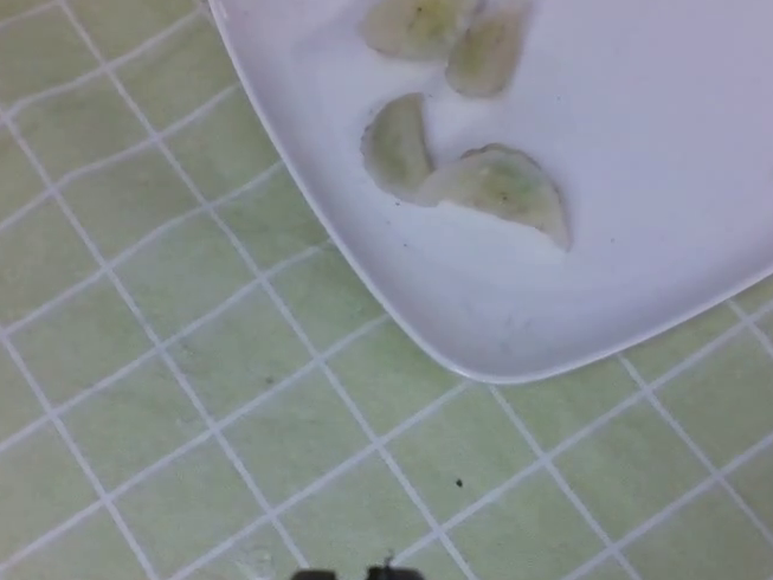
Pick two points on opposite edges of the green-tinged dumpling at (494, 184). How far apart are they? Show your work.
Actual size: about 4.8 cm
Edges: (442, 167), (562, 206)
Size in pixels = sqrt((562 - 442)^2 + (206 - 167)^2) = 126 px
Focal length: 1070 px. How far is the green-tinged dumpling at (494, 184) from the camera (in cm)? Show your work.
Distance = focal length * actual size / size in pixels = 1070 * 4.8 / 126 = 40.8 cm
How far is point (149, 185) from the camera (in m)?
0.431
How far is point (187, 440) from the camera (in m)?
0.402
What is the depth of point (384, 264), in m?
0.407
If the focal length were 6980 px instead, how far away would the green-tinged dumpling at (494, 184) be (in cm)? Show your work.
Distance = focal length * actual size / size in pixels = 6980 * 4.8 / 126 = 265.9 cm
